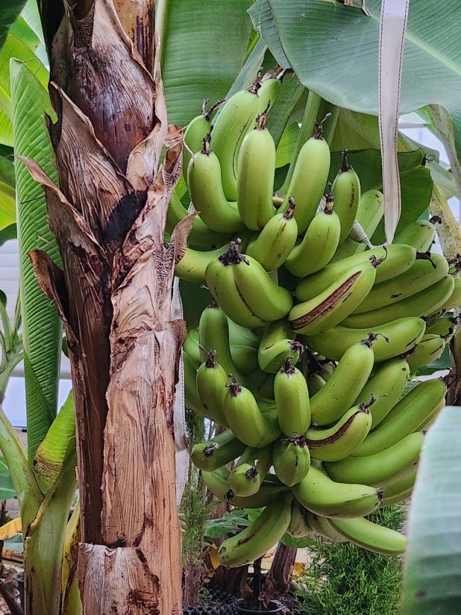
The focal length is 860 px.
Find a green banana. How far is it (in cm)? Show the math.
Pixel: (340, 267)
Edges: (296, 287), (416, 251)
Span in pixels = √((416 − 296)² + (287 − 251)²) = 125 px
True span ≈ 15.2 cm
Distance from the camera = focal length × true span ÷ span in pixels = 860 × 15.2 ÷ 125 = 104.6 cm
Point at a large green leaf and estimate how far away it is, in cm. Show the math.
Pixel: (29, 240)
Edges: (26, 66), (32, 460)
Span in pixels = √((32 − 26)² + (460 − 66)²) = 394 px
True span ≈ 55.3 cm
Distance from the camera = focal length × true span ÷ span in pixels = 860 × 55.3 ÷ 394 = 120.7 cm
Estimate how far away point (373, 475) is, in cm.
106.4
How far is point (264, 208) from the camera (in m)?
1.019
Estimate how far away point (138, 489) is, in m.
0.900
